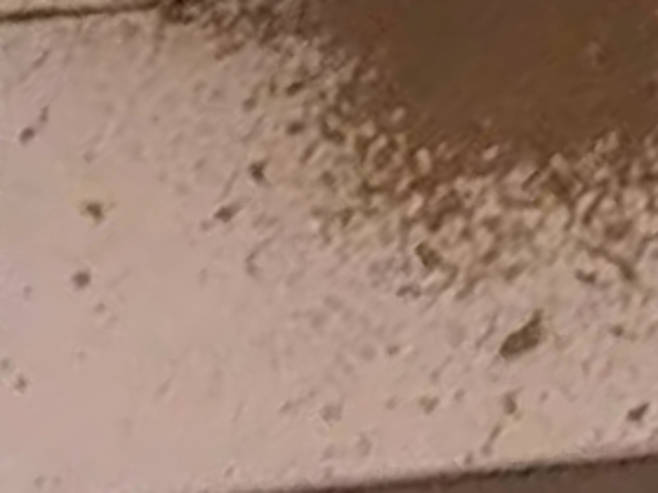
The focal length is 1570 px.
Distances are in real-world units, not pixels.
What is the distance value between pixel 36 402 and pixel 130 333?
0.041 meters

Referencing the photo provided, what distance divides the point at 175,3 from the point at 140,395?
0.538 feet

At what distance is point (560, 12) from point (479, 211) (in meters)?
0.093

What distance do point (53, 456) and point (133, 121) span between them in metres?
0.134

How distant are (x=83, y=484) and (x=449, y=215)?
6.46 inches

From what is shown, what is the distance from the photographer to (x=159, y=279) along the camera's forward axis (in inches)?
22.44

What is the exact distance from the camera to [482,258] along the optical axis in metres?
0.573

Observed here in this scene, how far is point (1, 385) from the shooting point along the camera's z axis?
1.809 feet

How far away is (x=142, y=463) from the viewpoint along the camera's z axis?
21.17 inches

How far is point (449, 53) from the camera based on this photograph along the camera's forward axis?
610 mm

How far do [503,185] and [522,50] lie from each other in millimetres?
60

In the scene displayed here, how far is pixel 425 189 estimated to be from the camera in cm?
58.7

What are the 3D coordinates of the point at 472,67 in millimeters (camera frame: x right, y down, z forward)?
(56, -70, 609)

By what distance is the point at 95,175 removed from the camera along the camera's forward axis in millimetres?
589

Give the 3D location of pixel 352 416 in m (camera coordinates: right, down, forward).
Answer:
(0.008, 0.059, 0.545)

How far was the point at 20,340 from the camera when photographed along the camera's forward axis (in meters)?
0.559

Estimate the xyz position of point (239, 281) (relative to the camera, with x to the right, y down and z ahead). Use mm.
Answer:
(-33, 13, 571)

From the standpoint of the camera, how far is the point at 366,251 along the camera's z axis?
576 mm
